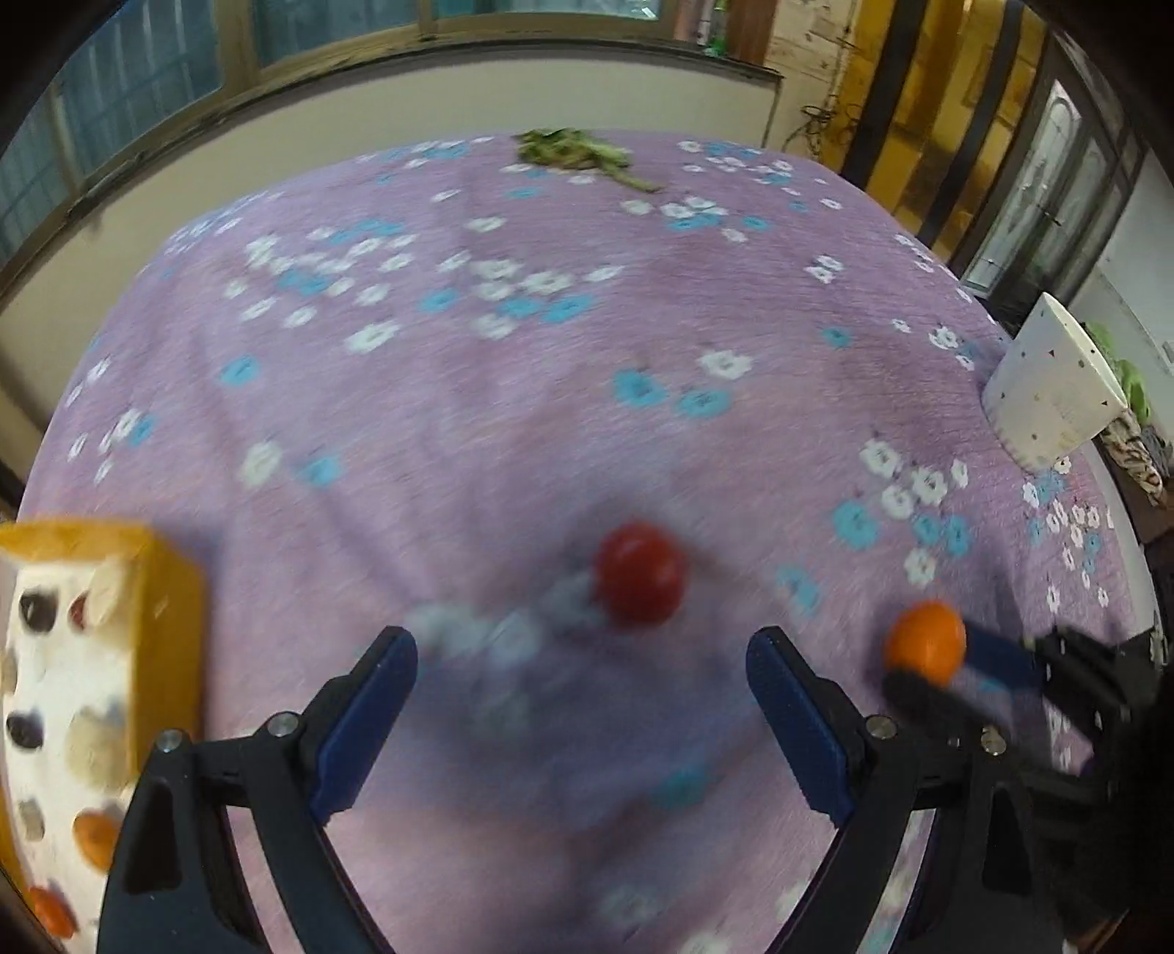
Splitting the image down the middle, would the left piece hold less or more of the orange fruit @ <927, 641> than the right piece? less
If you're looking at the orange fruit @ <927, 641> in the image and want to look at the small red round fruit @ <642, 568> next, which way do you shift your gaze, right or left? left
